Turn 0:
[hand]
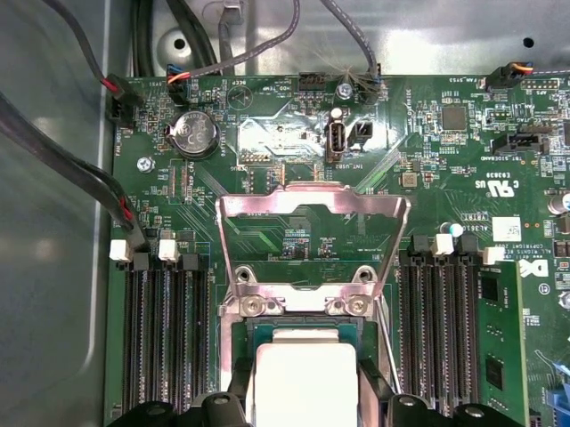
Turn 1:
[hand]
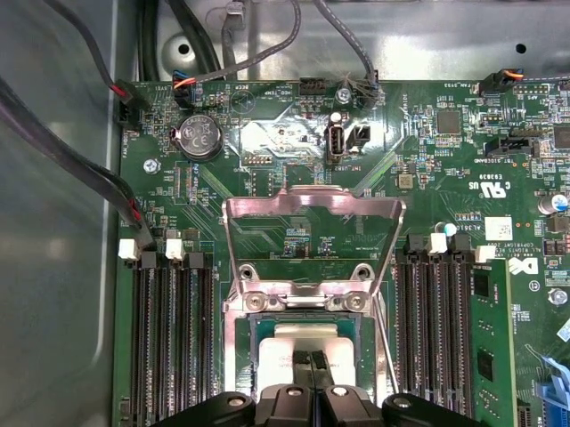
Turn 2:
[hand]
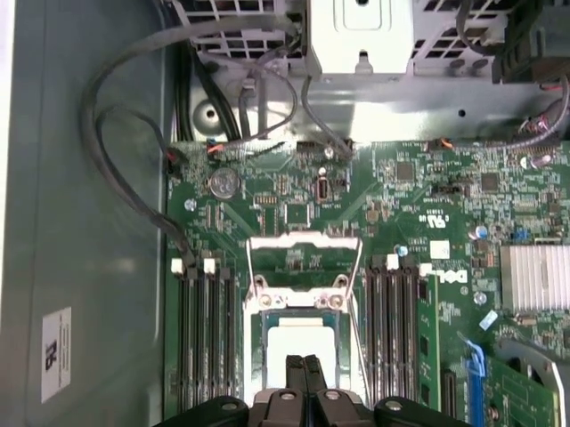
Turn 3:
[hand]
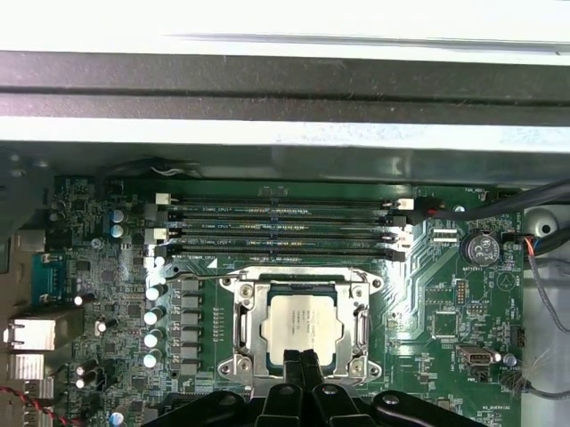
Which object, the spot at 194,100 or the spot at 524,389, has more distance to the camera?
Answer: spot at 524,389
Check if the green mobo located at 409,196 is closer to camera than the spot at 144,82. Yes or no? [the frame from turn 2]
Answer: no
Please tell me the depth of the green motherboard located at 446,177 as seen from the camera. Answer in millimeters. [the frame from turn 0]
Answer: 165
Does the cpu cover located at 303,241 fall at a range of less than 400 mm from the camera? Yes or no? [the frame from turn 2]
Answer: yes
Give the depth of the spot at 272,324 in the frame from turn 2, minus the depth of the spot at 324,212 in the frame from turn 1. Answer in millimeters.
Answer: 58
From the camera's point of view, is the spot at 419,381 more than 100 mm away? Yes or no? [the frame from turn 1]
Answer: yes
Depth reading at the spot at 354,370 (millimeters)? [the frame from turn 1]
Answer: 156
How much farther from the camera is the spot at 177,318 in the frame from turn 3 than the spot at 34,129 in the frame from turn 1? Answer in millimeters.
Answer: 125
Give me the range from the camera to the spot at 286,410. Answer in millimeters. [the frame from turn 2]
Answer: 98
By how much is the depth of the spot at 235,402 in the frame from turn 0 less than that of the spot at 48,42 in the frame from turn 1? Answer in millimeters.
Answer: 22
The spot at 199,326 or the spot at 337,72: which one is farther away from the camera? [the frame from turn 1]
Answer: spot at 337,72
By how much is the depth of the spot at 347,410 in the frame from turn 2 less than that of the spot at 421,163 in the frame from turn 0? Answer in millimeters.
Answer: 65
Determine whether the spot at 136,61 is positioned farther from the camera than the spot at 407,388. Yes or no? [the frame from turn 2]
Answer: no
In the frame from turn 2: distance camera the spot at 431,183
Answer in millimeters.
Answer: 239
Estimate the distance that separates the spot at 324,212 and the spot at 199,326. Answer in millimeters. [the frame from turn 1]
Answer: 79
